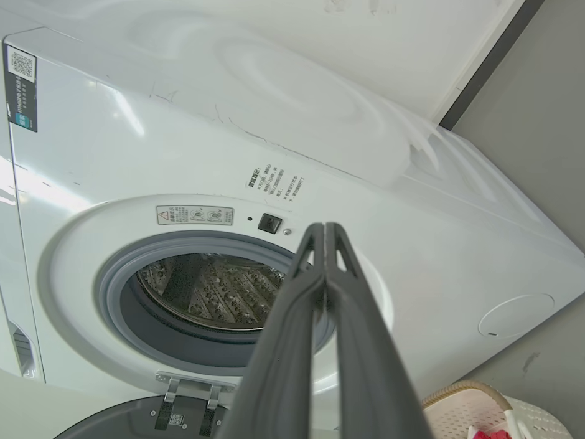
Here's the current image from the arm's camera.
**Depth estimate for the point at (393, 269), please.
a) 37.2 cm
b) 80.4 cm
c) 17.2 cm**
a

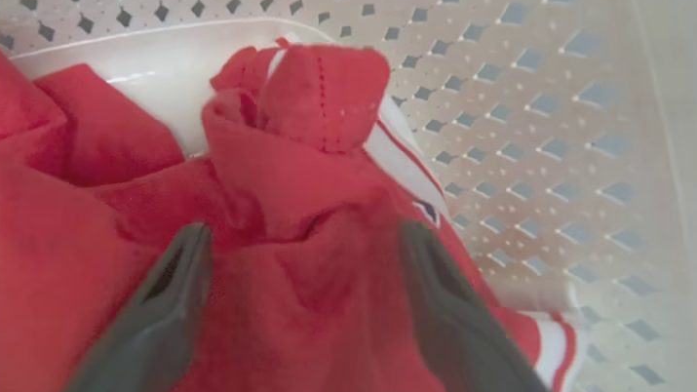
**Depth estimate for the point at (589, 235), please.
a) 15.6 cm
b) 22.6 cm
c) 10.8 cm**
a

